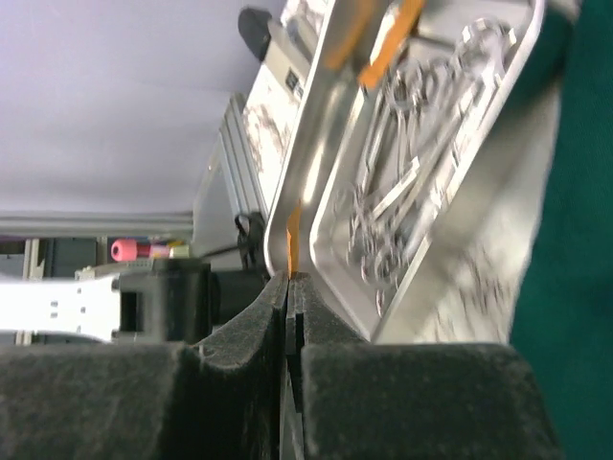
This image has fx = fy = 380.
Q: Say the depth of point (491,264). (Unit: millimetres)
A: Around 195 millimetres
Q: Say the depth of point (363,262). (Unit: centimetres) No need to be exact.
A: Around 28 centimetres
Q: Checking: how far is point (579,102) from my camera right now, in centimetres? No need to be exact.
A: Around 15 centimetres
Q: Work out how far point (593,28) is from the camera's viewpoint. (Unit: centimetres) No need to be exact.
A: Around 15 centimetres
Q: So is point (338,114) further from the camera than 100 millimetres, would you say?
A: Yes
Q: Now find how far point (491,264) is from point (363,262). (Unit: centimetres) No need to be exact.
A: Around 11 centimetres
